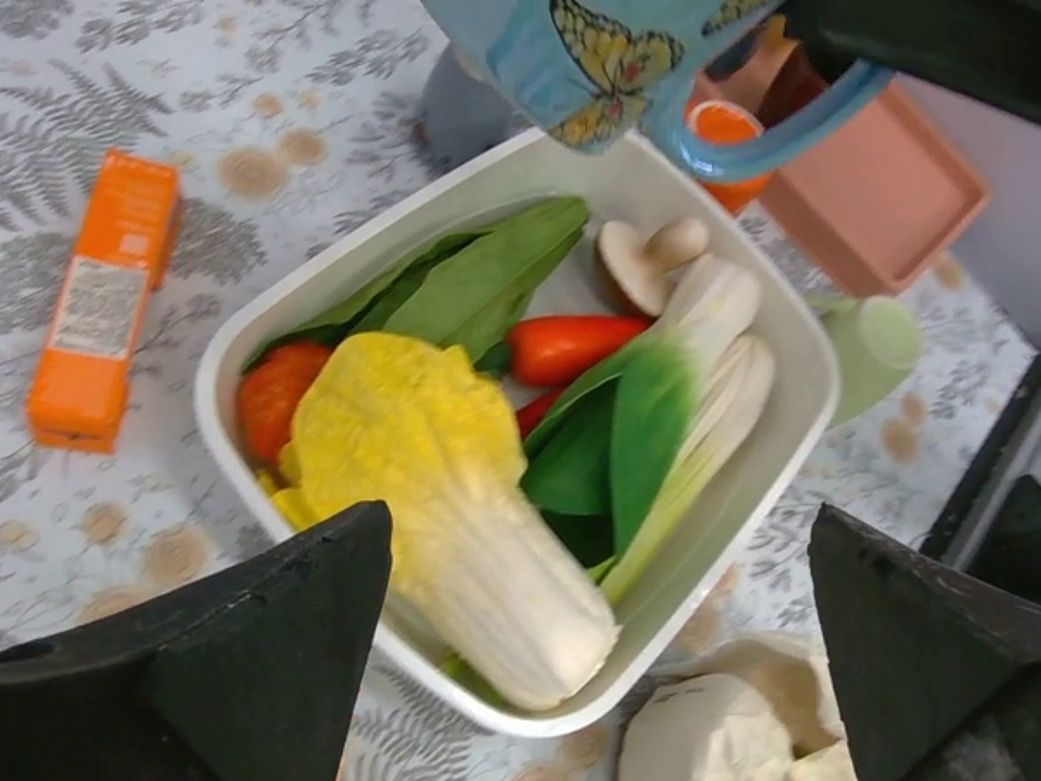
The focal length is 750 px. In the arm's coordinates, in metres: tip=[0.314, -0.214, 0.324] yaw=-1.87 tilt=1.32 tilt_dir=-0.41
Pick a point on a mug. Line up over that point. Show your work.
Mug: pixel (593, 64)
Where the gripper would land: (400, 653)
Offset right in the image ≈ -0.009 m (measured parallel to the ground, though from here the point appears right of the landing spot)
Offset up in the image ≈ 0.103 m
Image right, in the arm's axes = (cos(yaw), sin(yaw)) = (cos(-1.87), sin(-1.87)) = (-0.295, -0.956)
Image up, in the arm's axes = (-sin(yaw), cos(yaw)) = (0.956, -0.295)
Move = offset right * image right + offset up * image up = -0.009 * (-0.295, -0.956) + 0.103 * (0.956, -0.295) = (0.101, -0.022) m
Target = tip + move = (0.314, -0.214) + (0.101, -0.022) = (0.415, -0.236) m
Length of the move = sqrt(0.101^2 + (-0.022)^2) = 0.103 m
Lined up before moving (within 0.02 m)? 0.103 >= 0.02, so no
